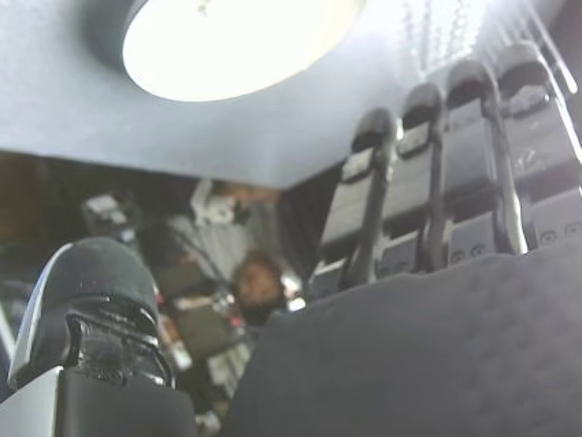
Input: From the camera's point of view, is pixel 86,97 more than 23 inches away? (yes/no)
Output: no
Input: So how far away from us is pixel 91,28 in this picture? Reply in plain English.
Output: I'd say 12.4 inches.
Input: please estimate depth for pixel 114,18
Reply in plain English.
Output: I'd say 12.4 inches.
Input: Which is further into the scene, pixel 112,3 or pixel 119,143? Reply in plain English.
Output: Pixel 119,143, by depth.
Input: Depth of pixel 0,339 from the viewer? Reply in plain English.
Output: That's 24.2 inches.
Input: What distance is pixel 77,55 from the camera at? Reply in plain English.
Output: Its depth is about 13.2 inches.
Input: Checking: how far is pixel 86,97 from pixel 112,3? Reply in plain English.
Output: About 4.3 inches, straight-line.
